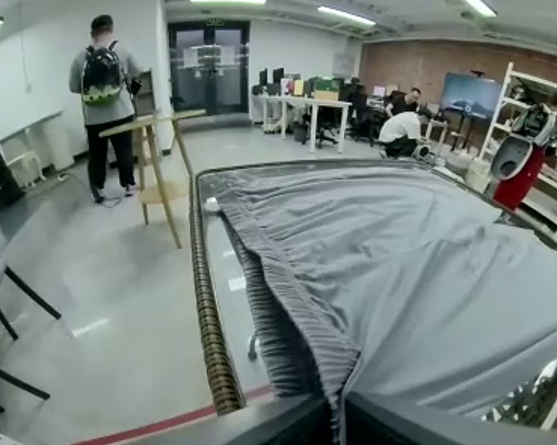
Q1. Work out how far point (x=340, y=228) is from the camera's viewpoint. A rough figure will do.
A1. roughly 10 in

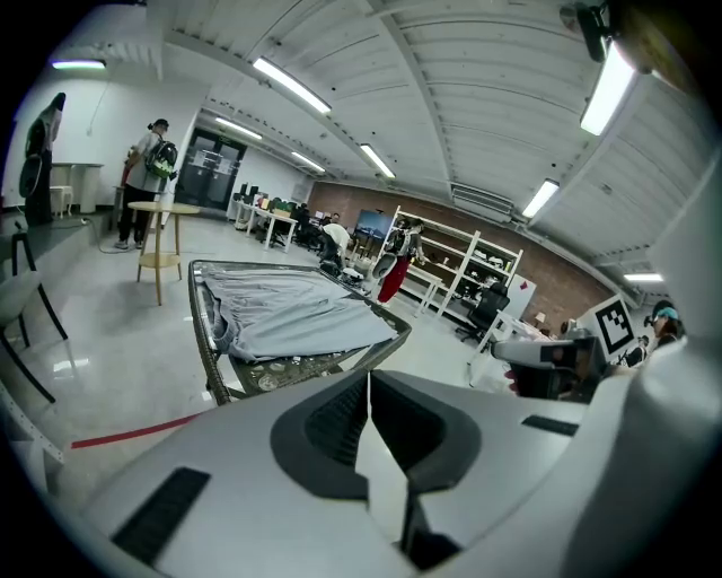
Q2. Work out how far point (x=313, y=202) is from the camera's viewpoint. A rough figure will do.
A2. roughly 239 in

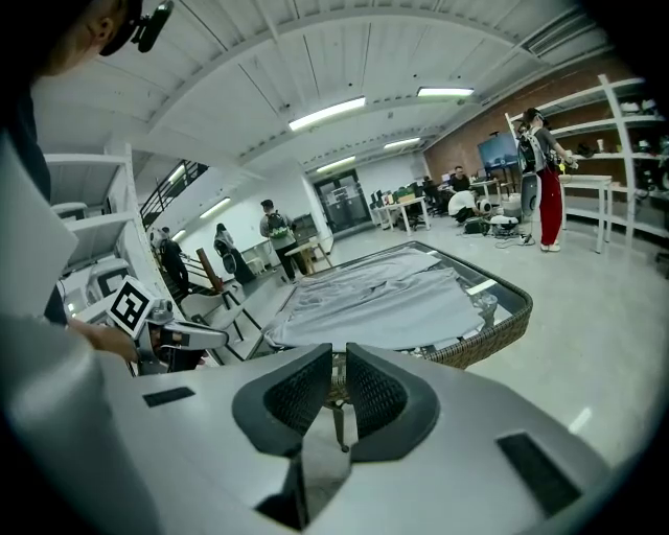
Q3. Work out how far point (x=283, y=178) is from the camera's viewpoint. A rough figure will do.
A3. roughly 153 in

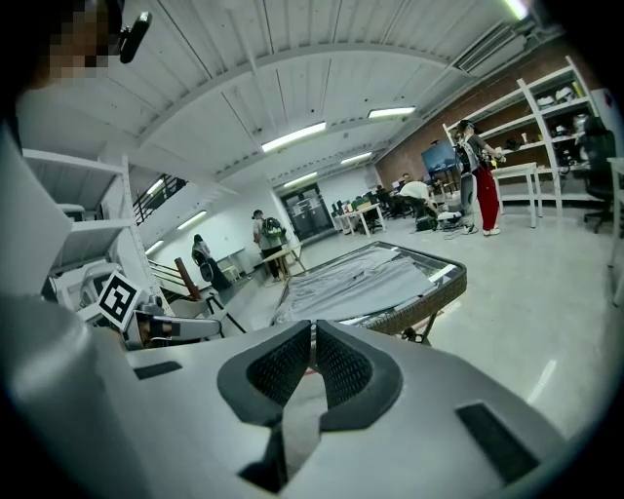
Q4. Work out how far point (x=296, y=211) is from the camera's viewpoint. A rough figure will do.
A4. roughly 206 in

